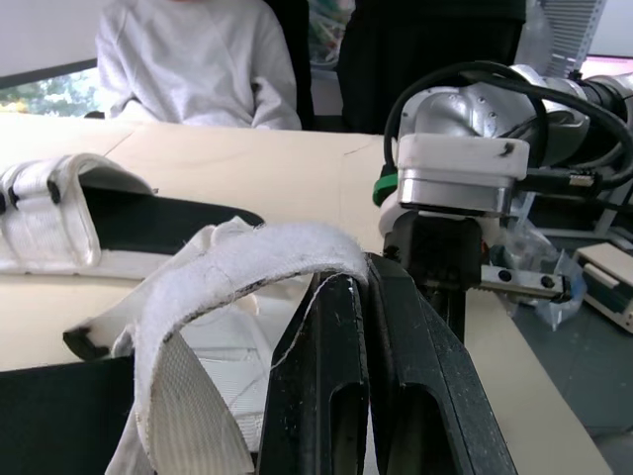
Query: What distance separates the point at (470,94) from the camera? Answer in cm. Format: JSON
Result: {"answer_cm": 23.4}
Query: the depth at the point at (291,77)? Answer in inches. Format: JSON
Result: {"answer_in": 34.9}
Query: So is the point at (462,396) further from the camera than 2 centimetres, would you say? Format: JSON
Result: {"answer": true}
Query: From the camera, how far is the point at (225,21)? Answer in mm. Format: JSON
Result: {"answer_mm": 815}
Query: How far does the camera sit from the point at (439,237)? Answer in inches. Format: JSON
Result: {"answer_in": 7.4}
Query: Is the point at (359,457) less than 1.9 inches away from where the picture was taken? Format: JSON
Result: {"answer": false}
